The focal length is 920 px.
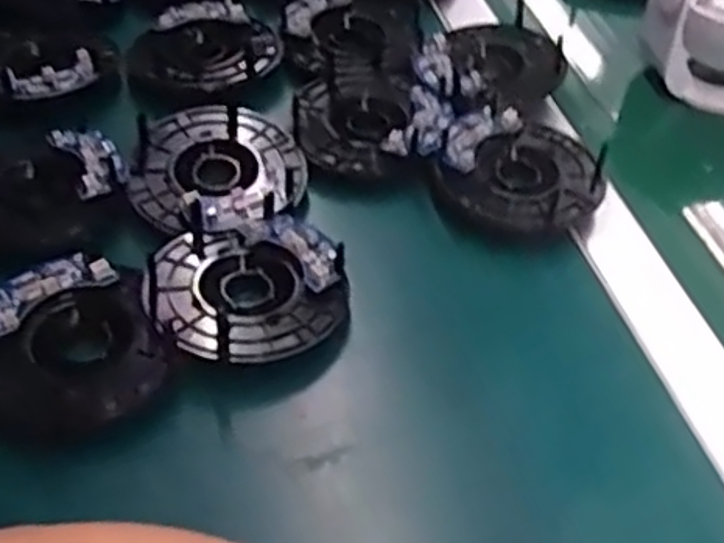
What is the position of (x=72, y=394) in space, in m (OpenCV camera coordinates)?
(-0.135, 0.057, 0.435)

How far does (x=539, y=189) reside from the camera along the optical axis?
1.789 ft

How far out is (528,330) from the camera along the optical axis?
0.49m

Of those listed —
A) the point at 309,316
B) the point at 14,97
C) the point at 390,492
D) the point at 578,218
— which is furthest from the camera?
the point at 14,97

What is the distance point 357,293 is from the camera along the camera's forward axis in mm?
492

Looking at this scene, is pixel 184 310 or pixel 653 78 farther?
pixel 653 78

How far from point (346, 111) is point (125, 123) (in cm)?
13.7

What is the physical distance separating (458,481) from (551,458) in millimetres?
47

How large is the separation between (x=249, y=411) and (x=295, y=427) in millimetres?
25

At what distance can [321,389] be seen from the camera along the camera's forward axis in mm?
461

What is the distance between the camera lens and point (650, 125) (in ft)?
2.10

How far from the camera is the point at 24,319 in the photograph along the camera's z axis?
1.512ft

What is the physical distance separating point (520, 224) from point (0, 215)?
28.5cm

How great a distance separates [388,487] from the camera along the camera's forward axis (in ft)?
1.40

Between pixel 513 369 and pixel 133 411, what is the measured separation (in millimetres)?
190

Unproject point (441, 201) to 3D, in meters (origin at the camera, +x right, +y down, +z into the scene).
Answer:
(0.047, -0.041, 0.541)

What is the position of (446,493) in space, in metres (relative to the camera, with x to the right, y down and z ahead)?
(0.039, 0.104, 0.430)

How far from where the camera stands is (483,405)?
18.27 inches

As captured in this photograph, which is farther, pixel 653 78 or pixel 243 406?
pixel 653 78

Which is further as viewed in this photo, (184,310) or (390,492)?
(184,310)

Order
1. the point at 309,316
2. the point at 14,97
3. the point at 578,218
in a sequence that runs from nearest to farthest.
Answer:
the point at 309,316 < the point at 578,218 < the point at 14,97

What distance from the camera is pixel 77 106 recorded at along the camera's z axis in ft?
1.93

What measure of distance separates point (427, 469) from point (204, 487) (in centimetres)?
10.4
